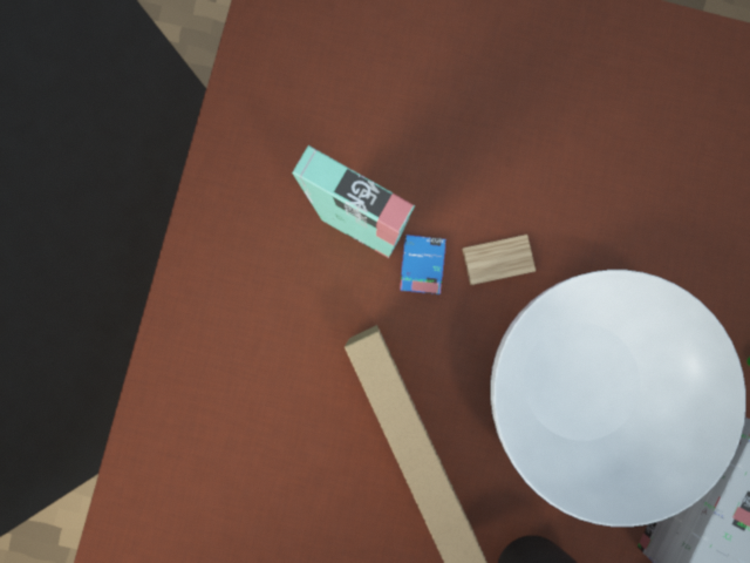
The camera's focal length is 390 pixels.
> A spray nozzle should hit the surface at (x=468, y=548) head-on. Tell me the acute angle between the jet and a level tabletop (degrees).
90
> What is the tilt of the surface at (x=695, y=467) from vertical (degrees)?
22
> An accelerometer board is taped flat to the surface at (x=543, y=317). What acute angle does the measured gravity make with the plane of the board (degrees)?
54
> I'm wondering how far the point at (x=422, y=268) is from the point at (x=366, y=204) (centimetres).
14
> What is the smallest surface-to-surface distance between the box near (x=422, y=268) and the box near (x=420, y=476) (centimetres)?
4
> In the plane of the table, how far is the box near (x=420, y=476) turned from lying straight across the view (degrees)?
65
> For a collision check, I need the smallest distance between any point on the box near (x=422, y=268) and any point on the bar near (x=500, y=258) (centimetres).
2
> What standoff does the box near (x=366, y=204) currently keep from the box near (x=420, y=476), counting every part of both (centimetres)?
6
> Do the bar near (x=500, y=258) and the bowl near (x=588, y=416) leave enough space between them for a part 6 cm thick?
No
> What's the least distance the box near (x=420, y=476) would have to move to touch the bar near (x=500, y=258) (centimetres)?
9
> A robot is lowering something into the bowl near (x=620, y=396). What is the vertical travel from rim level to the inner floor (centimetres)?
6
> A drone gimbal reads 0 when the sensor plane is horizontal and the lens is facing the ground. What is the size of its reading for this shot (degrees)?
2
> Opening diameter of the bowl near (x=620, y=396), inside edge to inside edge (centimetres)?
20
